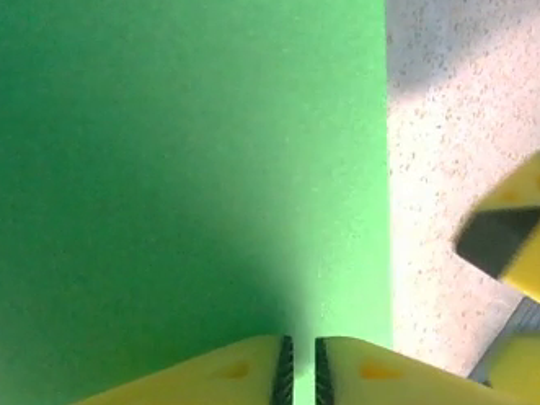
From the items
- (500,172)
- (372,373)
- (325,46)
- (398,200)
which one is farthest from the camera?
(500,172)

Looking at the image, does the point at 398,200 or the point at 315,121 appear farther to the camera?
the point at 398,200

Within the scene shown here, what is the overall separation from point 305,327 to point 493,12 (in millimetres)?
230

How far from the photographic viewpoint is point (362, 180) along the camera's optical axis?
0.12 m

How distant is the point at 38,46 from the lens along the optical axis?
8.5 cm

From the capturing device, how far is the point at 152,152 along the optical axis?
9.7 centimetres

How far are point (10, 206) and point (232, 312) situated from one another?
0.04 m

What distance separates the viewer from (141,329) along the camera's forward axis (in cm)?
10.8

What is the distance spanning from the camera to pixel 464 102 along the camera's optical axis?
0.29 meters

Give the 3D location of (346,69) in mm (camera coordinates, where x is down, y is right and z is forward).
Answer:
(-22, 13, 104)

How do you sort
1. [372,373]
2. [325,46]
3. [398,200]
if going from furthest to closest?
1. [398,200]
2. [325,46]
3. [372,373]

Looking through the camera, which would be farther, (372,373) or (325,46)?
(325,46)

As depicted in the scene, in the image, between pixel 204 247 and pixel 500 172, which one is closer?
pixel 204 247

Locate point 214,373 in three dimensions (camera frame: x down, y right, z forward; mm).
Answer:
(20, -7, 79)

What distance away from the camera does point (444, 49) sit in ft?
0.85

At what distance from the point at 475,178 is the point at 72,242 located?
0.28 m

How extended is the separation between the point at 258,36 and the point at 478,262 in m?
0.12

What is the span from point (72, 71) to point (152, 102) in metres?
0.01

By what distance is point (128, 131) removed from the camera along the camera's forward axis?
9.5cm

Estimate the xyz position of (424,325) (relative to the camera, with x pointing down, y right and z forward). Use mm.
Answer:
(66, 84, 348)

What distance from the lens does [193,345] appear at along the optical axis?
111 mm

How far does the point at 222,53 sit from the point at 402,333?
0.833 ft

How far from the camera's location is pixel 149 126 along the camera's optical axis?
0.10 m
